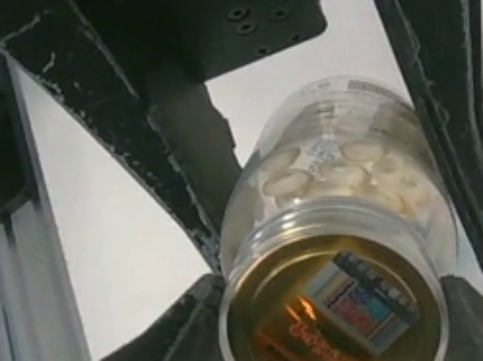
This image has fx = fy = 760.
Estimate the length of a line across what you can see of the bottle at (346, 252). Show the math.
True span ~ 4.9 cm
Edge pixels: (221, 250), (456, 254)
Span in pixels = sqrt((456 - 221)**2 + (254 - 250)**2) = 235 px
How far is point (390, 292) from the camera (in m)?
0.128
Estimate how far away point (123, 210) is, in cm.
50.4
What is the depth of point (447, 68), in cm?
15.8
